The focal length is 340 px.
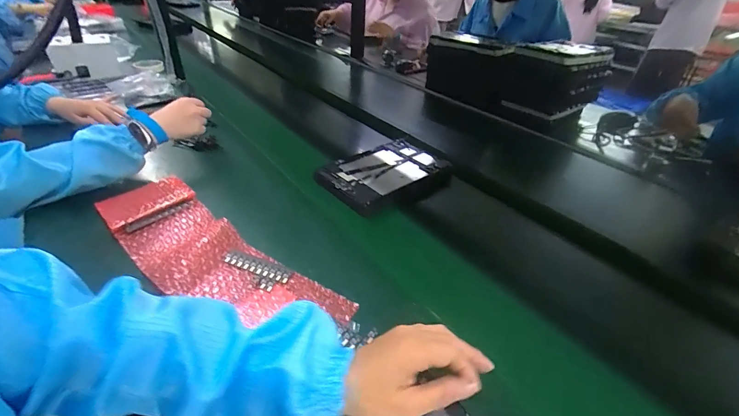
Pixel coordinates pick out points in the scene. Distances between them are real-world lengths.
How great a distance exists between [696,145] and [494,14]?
31.39 inches

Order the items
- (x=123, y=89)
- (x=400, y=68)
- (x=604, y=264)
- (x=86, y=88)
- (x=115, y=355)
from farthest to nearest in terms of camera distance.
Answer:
(x=400, y=68) > (x=86, y=88) > (x=123, y=89) > (x=604, y=264) > (x=115, y=355)

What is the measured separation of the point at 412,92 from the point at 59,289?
3.431ft

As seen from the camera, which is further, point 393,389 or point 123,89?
point 123,89

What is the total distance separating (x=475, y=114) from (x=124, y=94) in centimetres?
92.9

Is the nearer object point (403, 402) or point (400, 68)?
point (403, 402)

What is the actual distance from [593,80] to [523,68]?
181mm

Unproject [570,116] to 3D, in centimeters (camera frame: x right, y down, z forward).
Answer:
(51.5, -23.3, 87.2)

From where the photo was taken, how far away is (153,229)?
50.1 centimetres

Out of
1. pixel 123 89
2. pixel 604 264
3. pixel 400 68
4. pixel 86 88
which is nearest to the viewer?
pixel 604 264

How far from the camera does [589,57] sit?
0.852m

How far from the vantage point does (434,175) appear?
63.0 centimetres

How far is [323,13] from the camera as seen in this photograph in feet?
5.870

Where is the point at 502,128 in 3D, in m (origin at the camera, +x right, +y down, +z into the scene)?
(0.360, -0.214, 0.924)

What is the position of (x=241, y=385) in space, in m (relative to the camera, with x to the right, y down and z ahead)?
(-0.101, 0.140, 0.270)

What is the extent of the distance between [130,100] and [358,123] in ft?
1.922

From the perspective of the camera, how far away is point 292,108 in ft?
3.936

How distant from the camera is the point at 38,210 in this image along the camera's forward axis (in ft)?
1.751

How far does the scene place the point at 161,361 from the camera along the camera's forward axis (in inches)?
10.38

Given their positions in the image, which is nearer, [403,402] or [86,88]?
[403,402]

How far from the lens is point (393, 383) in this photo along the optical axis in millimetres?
268

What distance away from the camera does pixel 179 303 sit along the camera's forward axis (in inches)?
11.73

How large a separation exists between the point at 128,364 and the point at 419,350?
0.222m
